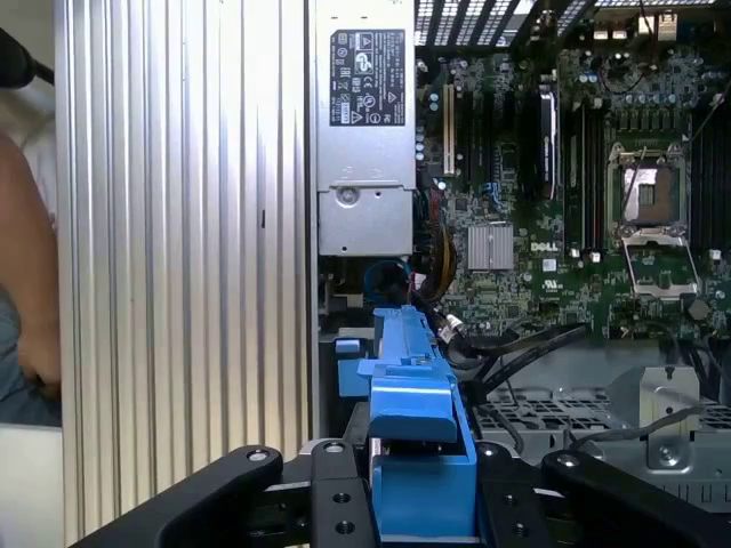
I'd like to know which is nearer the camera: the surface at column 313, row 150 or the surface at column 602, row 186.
surface at column 313, row 150

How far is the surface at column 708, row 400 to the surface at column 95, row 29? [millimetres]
727

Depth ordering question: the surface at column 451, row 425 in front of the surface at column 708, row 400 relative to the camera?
Yes

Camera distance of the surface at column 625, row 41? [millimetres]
419

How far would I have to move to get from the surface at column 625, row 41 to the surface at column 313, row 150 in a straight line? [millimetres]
334

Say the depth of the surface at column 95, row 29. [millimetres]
468

